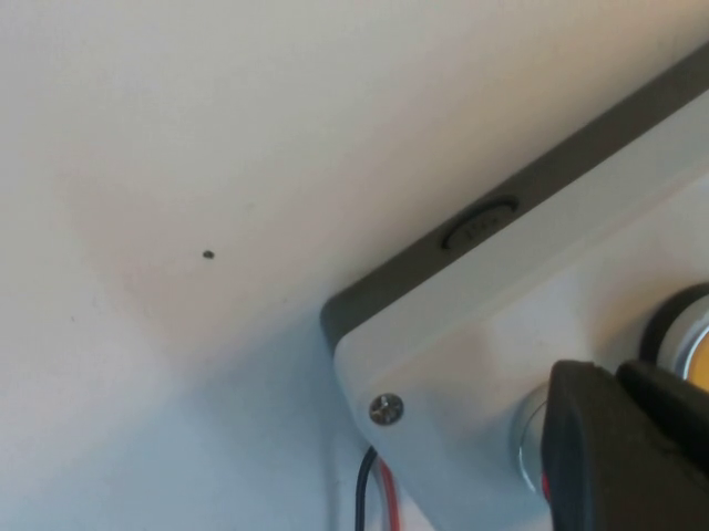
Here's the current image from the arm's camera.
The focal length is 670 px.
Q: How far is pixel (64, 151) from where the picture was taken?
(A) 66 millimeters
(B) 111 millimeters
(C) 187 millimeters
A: (C)
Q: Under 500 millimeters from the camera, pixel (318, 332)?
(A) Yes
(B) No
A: (A)
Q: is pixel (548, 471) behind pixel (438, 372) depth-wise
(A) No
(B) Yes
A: (A)
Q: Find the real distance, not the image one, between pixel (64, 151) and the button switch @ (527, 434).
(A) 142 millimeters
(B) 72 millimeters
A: (A)
